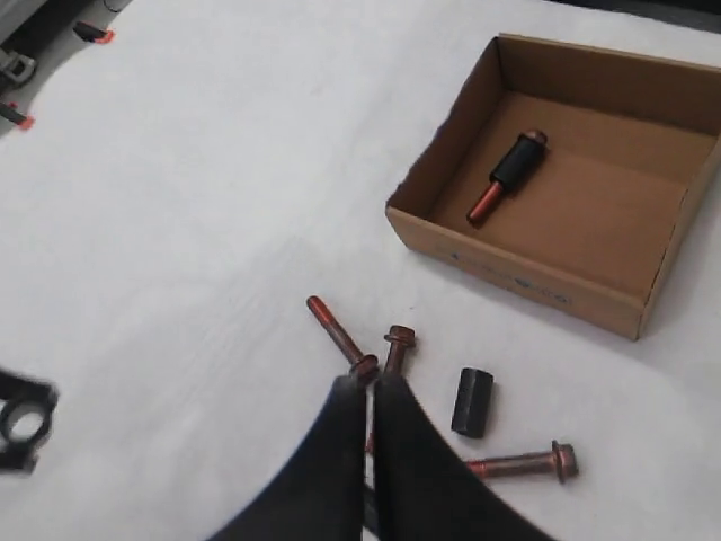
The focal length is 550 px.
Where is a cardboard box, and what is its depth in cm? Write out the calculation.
Position in the image: (584, 241)
Endpoints: (508, 288), (609, 51)
Size in pixels = sqrt((609 - 508)^2 + (288 - 51)^2) = 258 px
Physical size: about 14.8 cm
Distance from the camera = focal length * physical size / size in pixels = 550 * 14.8 / 258 = 31.6 cm
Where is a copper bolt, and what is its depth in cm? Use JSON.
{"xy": [559, 462], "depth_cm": 26.7}
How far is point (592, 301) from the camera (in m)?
0.271
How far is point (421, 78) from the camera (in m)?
0.413
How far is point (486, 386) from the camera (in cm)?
29.5
